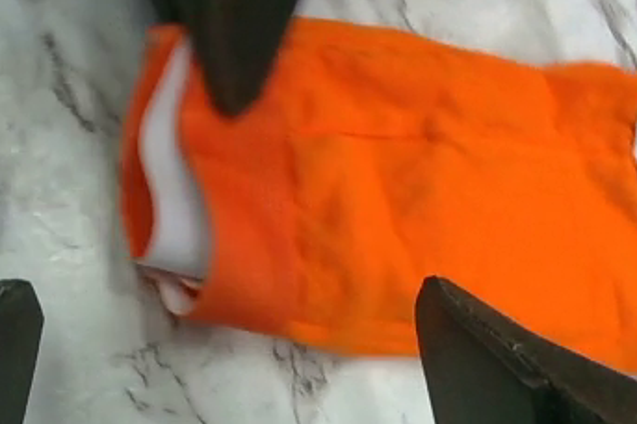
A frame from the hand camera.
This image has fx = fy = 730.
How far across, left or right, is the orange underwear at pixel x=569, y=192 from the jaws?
Right by 10.8 cm.
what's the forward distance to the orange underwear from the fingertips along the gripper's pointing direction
7.2 cm.
